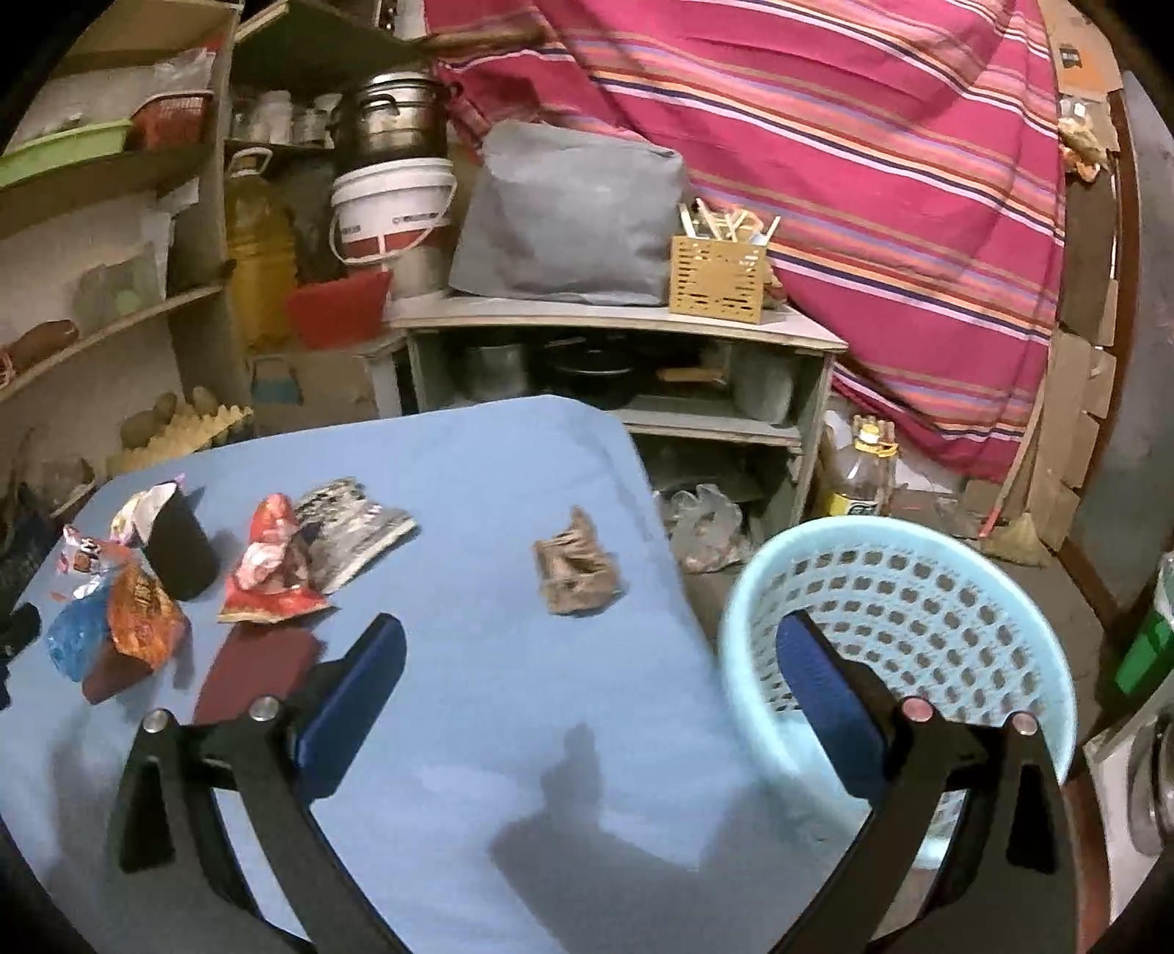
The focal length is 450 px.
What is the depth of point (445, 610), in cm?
24.6
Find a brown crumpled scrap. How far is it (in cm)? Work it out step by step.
Position in the image: (579, 569)
Edges: (540, 587), (604, 549)
Size in pixels = √((604 − 540)² + (587 − 549)²) = 74 px
Physical size ≈ 4.1 cm
Depth = focal length × physical size / size in pixels = 450 × 4.1 / 74 = 24.9 cm
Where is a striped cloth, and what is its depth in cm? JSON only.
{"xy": [844, 147], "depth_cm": 70.3}
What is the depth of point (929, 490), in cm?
120.6
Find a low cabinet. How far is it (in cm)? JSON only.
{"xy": [624, 322], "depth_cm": 66.0}
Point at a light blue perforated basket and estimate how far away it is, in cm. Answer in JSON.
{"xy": [917, 631], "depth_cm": 28.1}
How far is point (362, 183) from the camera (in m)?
0.715
